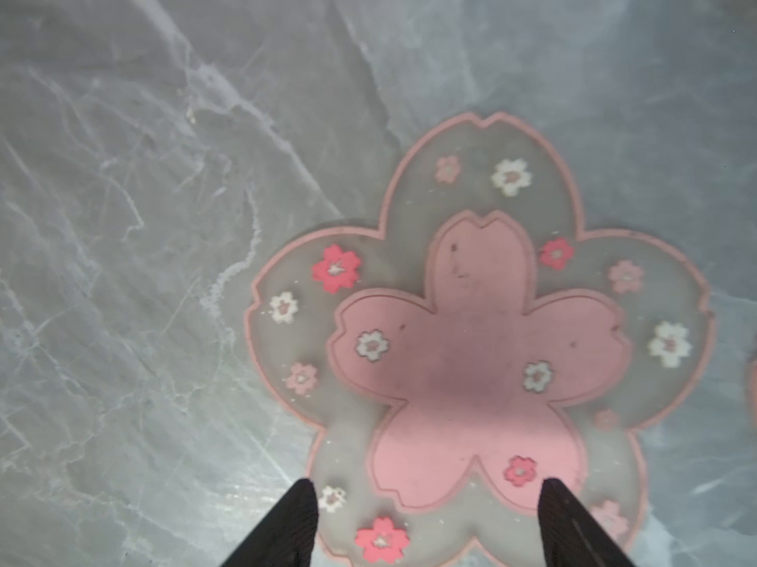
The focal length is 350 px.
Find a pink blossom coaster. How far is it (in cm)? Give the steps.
Position in the image: (478, 339)
Edge pixels: (367, 228), (606, 528)
Span in the image = sqrt((606 - 367)**2 + (528 - 228)**2) = 384 px
Real span ~ 13.1 cm
Distance = focal length * real span / span in the image = 350 * 13.1 / 384 = 11.9 cm
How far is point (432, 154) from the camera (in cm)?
11.3
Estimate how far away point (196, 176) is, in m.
0.12
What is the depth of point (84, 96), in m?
0.11
